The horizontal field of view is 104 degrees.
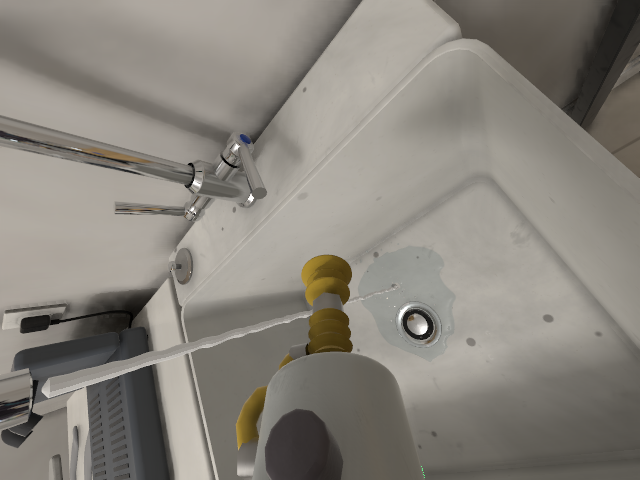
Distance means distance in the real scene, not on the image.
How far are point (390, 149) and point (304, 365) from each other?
0.928 feet

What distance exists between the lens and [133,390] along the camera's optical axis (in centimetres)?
50.6

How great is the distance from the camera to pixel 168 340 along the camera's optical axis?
0.520 m

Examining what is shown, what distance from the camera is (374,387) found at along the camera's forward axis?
0.200 ft

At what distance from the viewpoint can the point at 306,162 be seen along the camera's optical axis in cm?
29.2

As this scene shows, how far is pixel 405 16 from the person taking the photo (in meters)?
0.226

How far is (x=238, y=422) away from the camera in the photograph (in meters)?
0.075

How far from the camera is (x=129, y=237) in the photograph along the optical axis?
1.452 feet

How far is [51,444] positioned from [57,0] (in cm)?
210.5

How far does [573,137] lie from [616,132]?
0.926m

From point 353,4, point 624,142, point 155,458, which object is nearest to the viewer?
point 353,4

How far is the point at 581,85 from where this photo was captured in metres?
0.655

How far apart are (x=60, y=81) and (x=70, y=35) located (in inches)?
1.76

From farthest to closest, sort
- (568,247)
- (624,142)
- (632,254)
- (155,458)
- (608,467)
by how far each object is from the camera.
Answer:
1. (624,142)
2. (155,458)
3. (608,467)
4. (568,247)
5. (632,254)

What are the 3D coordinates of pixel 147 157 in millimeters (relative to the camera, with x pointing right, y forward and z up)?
(-173, 252, 83)

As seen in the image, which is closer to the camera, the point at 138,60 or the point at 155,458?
the point at 138,60

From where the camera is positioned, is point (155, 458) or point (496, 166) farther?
point (155, 458)

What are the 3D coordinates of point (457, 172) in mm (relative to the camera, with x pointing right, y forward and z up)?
(228, 417, 112)

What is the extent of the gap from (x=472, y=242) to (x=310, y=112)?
0.362 metres

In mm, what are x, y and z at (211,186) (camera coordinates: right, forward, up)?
(-128, 297, 63)

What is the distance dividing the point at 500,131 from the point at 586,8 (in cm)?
41.9

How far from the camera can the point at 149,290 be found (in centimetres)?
64.4

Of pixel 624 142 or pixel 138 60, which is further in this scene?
pixel 624 142
